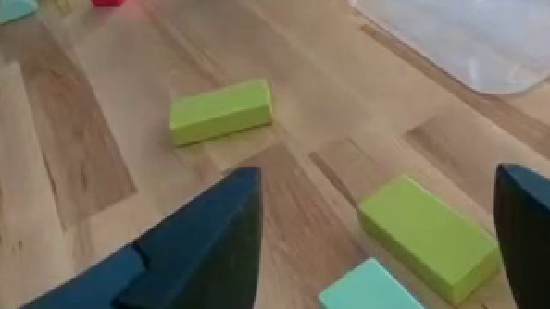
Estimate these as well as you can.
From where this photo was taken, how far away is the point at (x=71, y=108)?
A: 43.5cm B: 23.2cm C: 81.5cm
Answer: A
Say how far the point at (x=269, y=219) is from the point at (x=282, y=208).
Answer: 0.9cm
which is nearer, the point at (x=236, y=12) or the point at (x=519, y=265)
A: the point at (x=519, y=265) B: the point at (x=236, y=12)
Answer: A
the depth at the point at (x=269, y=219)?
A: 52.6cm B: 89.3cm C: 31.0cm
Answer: C
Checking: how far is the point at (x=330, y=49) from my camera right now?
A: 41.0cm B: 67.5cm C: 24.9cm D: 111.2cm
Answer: A
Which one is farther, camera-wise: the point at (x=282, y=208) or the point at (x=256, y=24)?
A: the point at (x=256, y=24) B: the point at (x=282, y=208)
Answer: A
